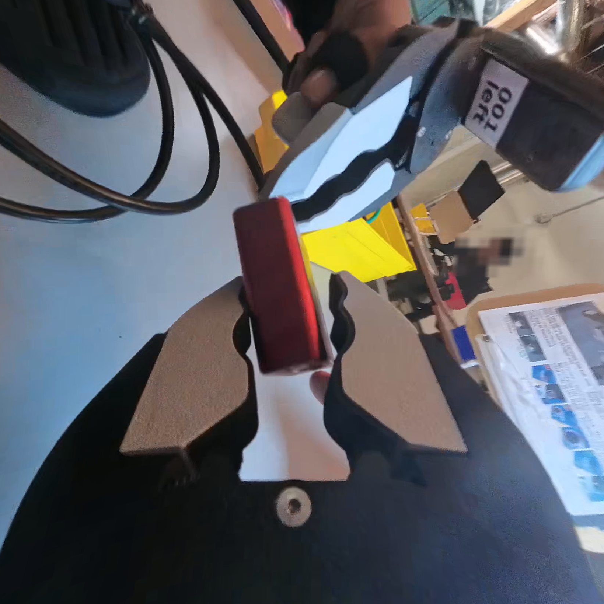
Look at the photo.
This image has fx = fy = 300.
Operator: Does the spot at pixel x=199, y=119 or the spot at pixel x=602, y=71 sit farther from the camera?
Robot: The spot at pixel x=602, y=71.
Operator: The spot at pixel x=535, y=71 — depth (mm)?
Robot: 149 mm.
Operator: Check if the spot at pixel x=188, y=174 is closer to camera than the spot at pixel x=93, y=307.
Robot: No.
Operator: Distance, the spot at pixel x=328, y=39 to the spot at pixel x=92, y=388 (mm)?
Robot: 207 mm.
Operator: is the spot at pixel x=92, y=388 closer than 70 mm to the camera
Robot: No.
